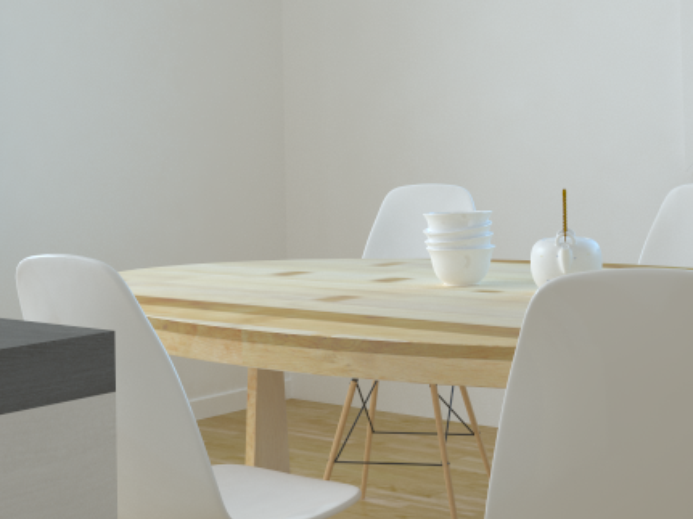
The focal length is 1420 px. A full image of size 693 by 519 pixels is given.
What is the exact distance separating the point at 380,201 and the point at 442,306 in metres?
2.66

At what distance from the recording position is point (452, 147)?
516 cm

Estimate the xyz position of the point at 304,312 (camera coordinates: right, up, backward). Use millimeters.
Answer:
(-77, -98, -2776)

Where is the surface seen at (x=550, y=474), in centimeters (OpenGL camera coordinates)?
(25, -27, -181)

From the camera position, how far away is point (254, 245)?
224 inches

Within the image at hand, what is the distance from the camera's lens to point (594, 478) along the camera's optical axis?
1783 millimetres

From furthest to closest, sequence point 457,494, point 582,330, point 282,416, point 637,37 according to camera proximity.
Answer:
1. point 637,37
2. point 457,494
3. point 282,416
4. point 582,330

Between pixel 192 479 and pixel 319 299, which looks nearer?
pixel 192 479

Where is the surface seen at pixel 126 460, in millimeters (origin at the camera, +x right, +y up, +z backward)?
(-323, -292, -2229)

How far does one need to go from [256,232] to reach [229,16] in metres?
0.85

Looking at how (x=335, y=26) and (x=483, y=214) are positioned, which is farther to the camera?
(x=335, y=26)

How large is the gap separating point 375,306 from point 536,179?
2.20m

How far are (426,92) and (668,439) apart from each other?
3.58m

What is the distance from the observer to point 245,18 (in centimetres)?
558

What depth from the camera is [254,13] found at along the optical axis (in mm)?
5616

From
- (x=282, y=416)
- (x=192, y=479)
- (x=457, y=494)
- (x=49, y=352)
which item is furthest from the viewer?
(x=457, y=494)

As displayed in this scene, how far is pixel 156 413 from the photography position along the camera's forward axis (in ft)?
7.10

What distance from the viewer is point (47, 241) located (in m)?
5.01

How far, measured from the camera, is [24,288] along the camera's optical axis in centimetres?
228

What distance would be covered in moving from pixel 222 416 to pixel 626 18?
7.11 ft

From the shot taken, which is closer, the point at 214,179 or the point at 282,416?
the point at 282,416

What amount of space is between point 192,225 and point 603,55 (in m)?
1.72

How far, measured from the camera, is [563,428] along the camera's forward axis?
1776 millimetres
